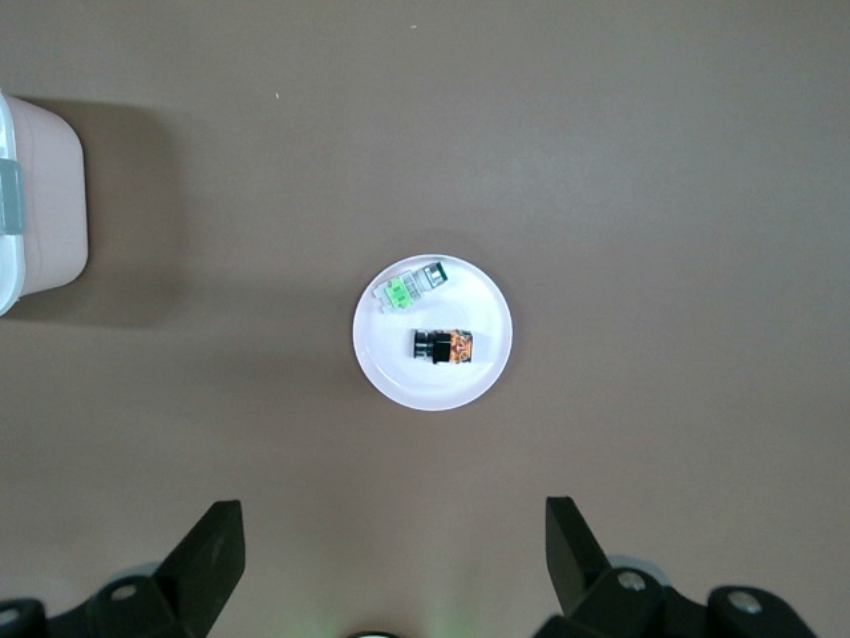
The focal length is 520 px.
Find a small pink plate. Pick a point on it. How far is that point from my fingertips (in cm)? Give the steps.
Where the fingertips would meet: at (394, 508), depth ~ 16.4 cm
Small pink plate: at (432, 394), depth ~ 62.2 cm
Ahead = object depth - fingertip depth = 62.2 - 16.4 = 45.8 cm
Right of the fingertips ~ 1.6 cm
Down from the fingertips ~ 2.8 cm
Distance = sqrt(ahead**2 + right**2 + down**2) = sqrt(45.8**2 + 1.6**2 + 2.8**2) = 45.9 cm
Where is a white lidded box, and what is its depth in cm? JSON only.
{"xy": [33, 201], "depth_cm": 48.8}
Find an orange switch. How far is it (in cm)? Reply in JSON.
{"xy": [446, 348], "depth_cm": 58.8}
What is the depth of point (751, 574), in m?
0.659
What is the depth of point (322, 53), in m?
0.563
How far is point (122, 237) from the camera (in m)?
0.606
